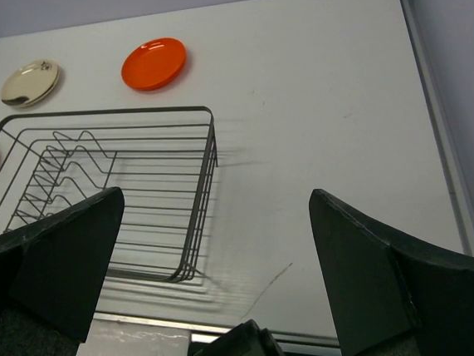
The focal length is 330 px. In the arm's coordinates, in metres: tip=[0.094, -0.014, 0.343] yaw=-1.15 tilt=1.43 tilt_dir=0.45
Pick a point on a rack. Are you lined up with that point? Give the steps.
Rack: at (207, 148)
Going straight down, the gripper lands at: (288, 300)
Error right in the image ≈ -0.093 m
Error up in the image ≈ 0.203 m
Image right, in the arm's axes = (cos(yaw), sin(yaw)) = (cos(-1.15), sin(-1.15)) = (0.408, -0.913)
Image up, in the arm's axes = (-sin(yaw), cos(yaw)) = (0.913, 0.408)
Move = error right * image right + error up * image up = -0.093 * (0.408, -0.913) + 0.203 * (0.913, 0.408) = (0.147, 0.168) m
Goal = tip + move = (0.094, -0.014) + (0.147, 0.168) = (0.241, 0.154) m
Distance to move = sqrt(0.147^2 + 0.168^2) = 0.223 m
Lined up (within 0.02 m)? 0.223 >= 0.02, so no
